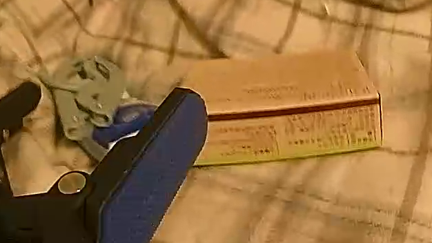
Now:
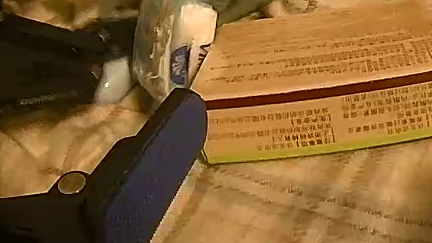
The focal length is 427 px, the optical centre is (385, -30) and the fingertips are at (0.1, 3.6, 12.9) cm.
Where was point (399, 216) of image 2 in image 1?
[335, 201]
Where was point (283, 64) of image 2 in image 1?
[242, 92]
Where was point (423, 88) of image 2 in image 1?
[344, 113]
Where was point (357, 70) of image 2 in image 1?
[296, 98]
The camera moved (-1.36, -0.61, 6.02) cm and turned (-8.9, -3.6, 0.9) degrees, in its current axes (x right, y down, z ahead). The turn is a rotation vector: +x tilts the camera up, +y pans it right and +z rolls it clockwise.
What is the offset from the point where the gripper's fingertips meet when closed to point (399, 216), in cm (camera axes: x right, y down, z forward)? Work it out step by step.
In image 1: (335, 201)
Lens distortion: noticeable, but triangulation still works here
Without the rotation = (335, 201) rotated by (8.9, 3.6, -0.9) degrees = (367, 121)
Parallax in y = 121 − 216 = -95 px
Pixels from centre = 121 − (-30) = 151 px
Depth = (focal length × move down − pixels from centre × move ahead) / parallax = (427 × (-0.61) − 151 × 6.02) / (-95) = (-260.47 − 909.02) / (-95) = -1169.49 / (-95) = 12.3 cm
Right of the camera ≈ 0.5 cm
Down from the camera ≈ 8.1 cm
From the fingertips = (right, down, depth) − fingertips = (0.5, 8.1, 12.3) − (0.1, 3.6, 12.9) = (0.4, 4.5, -0.6) cm
Between the fingers? no
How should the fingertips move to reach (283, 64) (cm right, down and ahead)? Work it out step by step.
In image 1: (242, 92)
Lens distortion: too large to triangulate
Depth by eye ≈ 15.5 cm
Right of the camera = (x − centre x) × depth / focal length = (283 − 385) × 15.5 / 427 = -3.7 cm
Down from the camera = (y − centre y) × depth / focal length = (64 − (-30)) × 15.5 / 427 = 3.4 cm
From the fingertips = (right, down, depth) − fingertips = (-3.7, 3.4, 15.5) − (0.1, 3.6, 12.9) = (-3.8, -0.2, 2.6) cm
Between the fingers? no
